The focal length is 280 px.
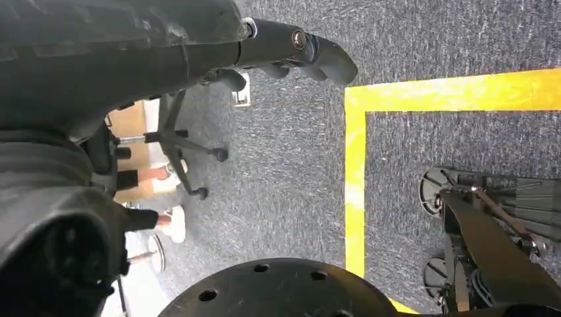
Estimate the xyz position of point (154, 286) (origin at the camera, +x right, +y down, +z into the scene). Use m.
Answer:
(-0.927, 0.902, 1.993)

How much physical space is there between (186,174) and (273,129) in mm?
657

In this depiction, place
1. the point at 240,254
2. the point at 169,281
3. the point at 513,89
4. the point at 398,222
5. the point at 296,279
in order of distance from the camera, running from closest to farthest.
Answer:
the point at 296,279 → the point at 513,89 → the point at 398,222 → the point at 240,254 → the point at 169,281

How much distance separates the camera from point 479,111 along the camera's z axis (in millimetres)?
508

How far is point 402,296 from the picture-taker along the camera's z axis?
0.662 metres

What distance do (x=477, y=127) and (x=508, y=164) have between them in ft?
0.265

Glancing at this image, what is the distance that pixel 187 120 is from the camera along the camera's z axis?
127.7 cm

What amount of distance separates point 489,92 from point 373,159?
0.849ft

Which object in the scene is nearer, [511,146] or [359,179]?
[511,146]

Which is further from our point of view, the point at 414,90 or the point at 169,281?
the point at 169,281

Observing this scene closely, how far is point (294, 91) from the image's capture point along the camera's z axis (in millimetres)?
817

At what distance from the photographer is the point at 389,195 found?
65.2 centimetres

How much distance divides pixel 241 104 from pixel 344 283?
2.979ft

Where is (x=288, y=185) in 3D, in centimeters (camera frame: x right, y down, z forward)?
(0.9, 8.3, 89.0)

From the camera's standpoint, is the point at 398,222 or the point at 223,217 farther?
the point at 223,217

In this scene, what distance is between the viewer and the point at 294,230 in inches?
35.24

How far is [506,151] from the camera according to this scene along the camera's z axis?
1.604 ft

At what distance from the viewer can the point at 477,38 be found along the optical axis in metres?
0.496

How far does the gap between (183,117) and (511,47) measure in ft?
3.887

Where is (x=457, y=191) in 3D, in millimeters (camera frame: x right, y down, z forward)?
(307, 57, 501)

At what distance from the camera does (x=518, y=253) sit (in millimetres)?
271

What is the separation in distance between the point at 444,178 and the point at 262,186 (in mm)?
577

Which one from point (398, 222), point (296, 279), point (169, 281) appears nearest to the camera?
point (296, 279)
